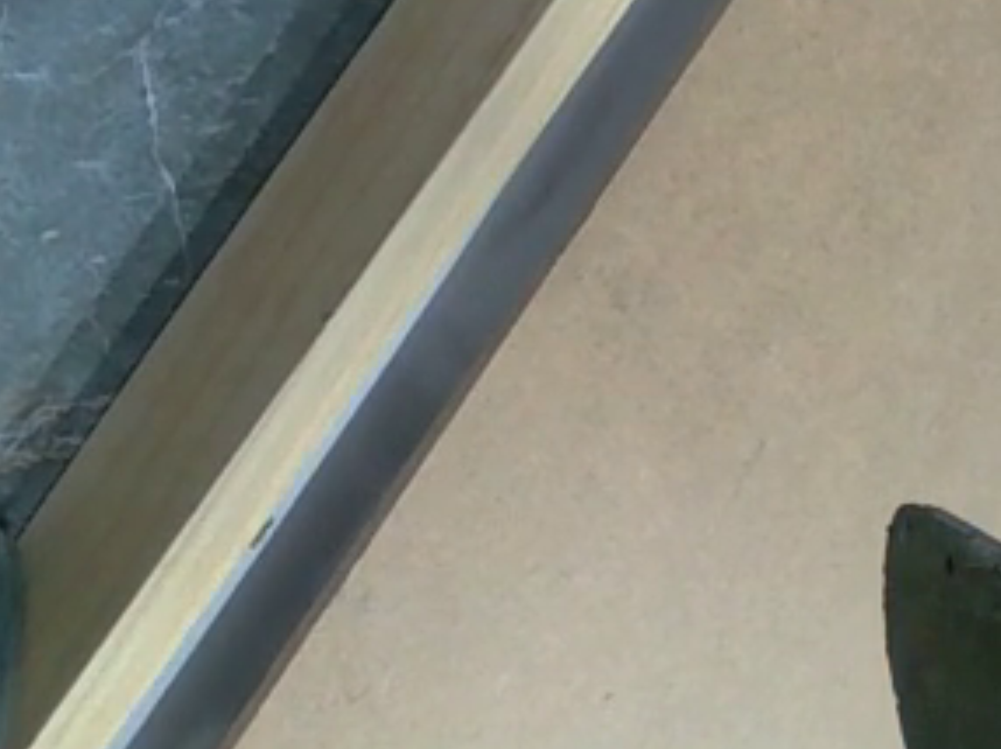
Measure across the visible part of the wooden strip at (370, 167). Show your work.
Physical size ≈ 2.0 cm
Opposite edges: (308, 123), (466, 234)
Size in the image = √((466 − 308)² + (234 − 123)²) = 193 px
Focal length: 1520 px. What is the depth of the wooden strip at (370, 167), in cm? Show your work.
Distance = focal length × physical size ÷ size in the image = 1520 × 2.0 ÷ 193 = 15.8 cm
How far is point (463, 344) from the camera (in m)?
0.18
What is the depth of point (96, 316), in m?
0.14
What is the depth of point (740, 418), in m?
0.23
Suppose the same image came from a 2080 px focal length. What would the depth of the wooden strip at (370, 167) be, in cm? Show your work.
Distance = focal length × physical size ÷ size in the image = 2080 × 2.0 ÷ 193 = 21.6 cm
